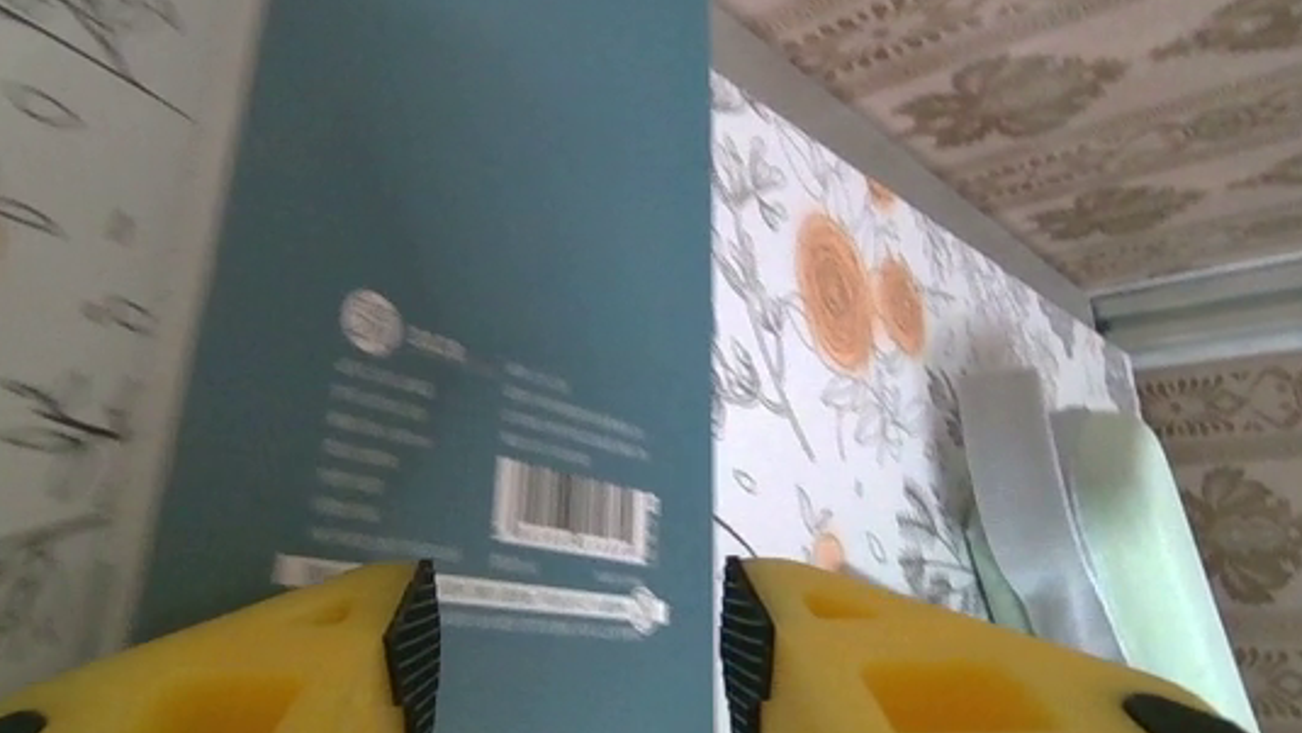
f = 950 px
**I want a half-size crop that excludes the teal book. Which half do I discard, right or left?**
Left

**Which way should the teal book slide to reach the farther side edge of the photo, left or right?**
Right

